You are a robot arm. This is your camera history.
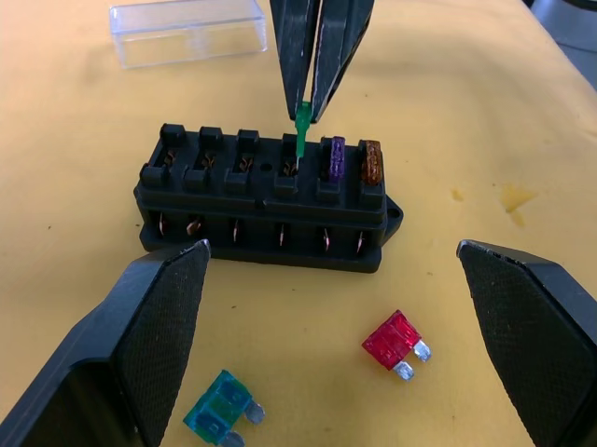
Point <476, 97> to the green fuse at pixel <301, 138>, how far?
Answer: about 14.7cm
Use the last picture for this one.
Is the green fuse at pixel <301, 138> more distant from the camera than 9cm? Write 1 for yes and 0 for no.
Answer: 1
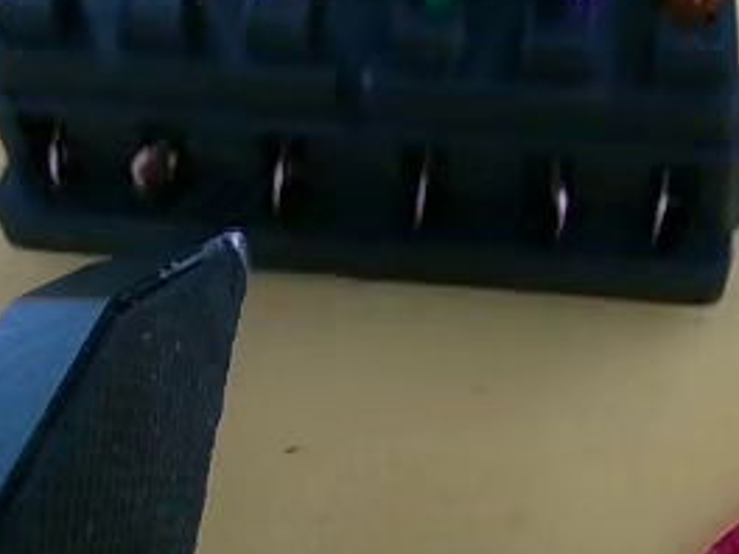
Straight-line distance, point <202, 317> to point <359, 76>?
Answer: about 5.0cm
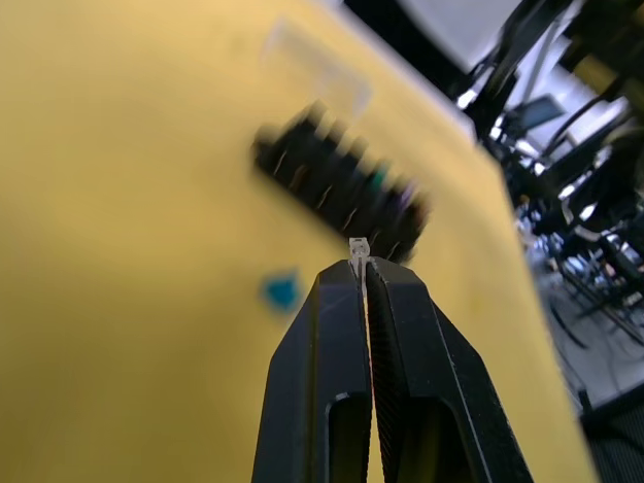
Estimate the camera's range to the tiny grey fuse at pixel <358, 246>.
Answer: about 10.5cm
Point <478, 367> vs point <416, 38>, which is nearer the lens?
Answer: point <478, 367>
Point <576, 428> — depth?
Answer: about 24.9cm
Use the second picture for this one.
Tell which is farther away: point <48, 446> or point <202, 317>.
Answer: point <202, 317>
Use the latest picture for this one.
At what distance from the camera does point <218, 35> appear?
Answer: about 30.2cm
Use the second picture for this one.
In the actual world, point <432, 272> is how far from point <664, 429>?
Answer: about 3.6cm
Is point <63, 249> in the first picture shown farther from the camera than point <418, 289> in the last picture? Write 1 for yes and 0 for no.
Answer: 1
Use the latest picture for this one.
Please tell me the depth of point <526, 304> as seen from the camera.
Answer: about 32.1cm
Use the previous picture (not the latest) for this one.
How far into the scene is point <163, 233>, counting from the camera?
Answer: about 15.2cm
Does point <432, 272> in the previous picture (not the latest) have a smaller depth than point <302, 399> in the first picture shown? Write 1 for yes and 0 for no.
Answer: 0
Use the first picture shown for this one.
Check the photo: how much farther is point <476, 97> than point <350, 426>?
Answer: about 11.0cm
